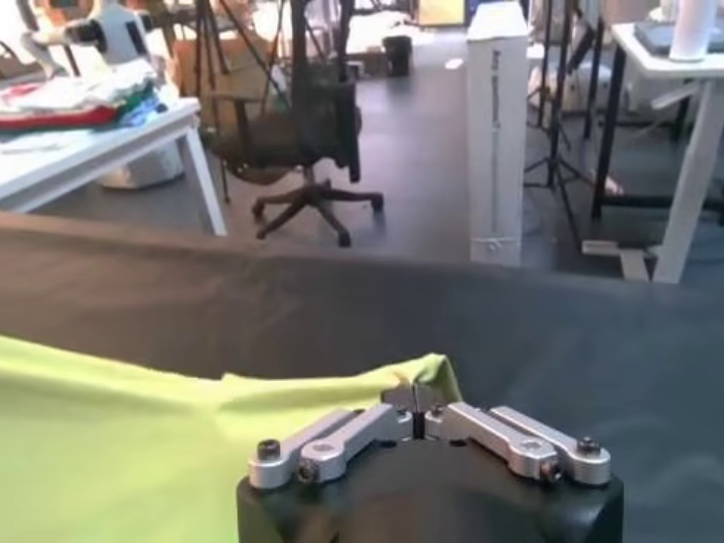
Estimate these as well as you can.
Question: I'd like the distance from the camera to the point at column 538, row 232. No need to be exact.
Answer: Approximately 1.9 meters.

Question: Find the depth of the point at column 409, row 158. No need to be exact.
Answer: Approximately 2.8 meters.

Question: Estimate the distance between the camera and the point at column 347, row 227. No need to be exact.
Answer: Approximately 2.2 meters.

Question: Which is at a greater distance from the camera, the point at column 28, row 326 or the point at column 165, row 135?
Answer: The point at column 165, row 135.

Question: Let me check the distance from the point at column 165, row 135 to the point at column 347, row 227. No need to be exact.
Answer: Approximately 1.2 meters.

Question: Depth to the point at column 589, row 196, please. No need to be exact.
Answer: Approximately 2.1 meters.

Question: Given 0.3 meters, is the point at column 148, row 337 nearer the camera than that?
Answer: No.

